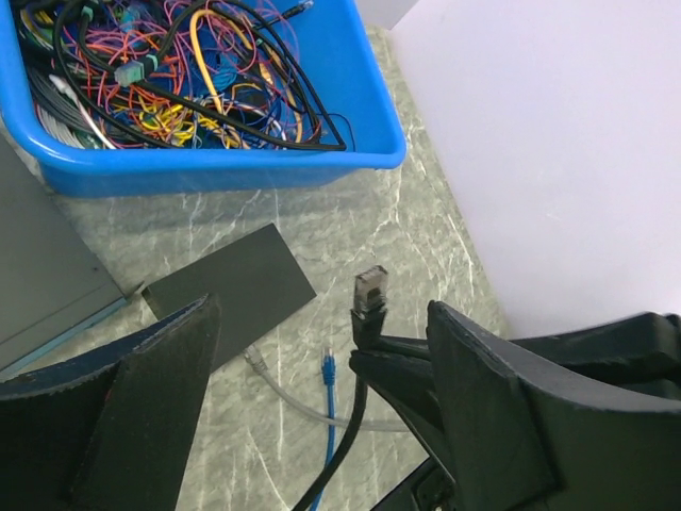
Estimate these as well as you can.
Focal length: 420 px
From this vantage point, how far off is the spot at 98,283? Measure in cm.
33.4 centimeters.
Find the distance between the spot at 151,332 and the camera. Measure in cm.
10.7 centimeters.
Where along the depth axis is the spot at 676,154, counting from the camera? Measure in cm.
55.6 centimeters.
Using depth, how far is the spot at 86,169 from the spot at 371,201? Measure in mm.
420 millimeters.
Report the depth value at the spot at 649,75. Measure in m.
0.559 meters.
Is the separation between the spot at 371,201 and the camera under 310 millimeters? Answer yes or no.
No.
